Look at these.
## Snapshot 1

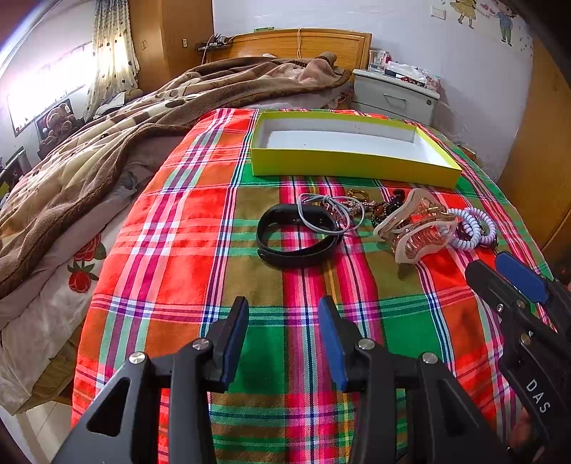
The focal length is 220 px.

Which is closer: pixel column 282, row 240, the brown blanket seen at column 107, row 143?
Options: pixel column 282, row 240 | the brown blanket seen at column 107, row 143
pixel column 282, row 240
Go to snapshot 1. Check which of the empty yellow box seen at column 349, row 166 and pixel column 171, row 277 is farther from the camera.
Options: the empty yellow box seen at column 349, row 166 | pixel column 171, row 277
the empty yellow box seen at column 349, row 166
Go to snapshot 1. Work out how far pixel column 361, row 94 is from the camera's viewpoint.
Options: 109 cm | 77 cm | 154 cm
77 cm
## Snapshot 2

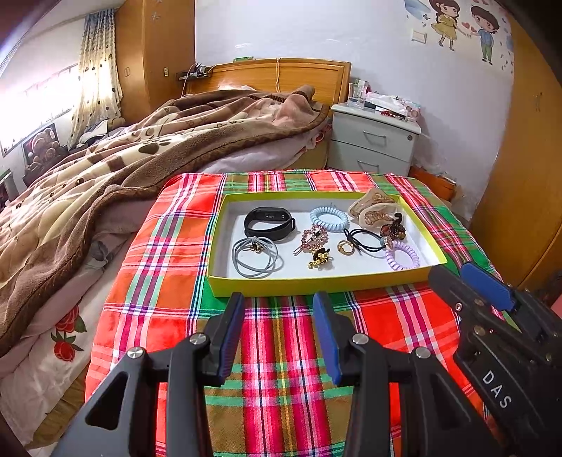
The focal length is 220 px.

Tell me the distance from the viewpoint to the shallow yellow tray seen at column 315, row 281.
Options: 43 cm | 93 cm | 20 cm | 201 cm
20 cm
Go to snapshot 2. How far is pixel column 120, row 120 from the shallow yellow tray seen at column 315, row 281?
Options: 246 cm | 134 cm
246 cm
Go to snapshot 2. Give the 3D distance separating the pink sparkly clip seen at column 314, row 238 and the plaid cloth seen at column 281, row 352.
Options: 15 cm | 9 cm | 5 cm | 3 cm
15 cm
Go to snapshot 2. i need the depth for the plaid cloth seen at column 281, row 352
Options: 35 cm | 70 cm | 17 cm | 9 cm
17 cm
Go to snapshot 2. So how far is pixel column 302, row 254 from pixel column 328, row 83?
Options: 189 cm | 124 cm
124 cm
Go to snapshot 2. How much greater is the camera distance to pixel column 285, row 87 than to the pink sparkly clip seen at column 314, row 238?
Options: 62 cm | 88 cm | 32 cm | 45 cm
88 cm
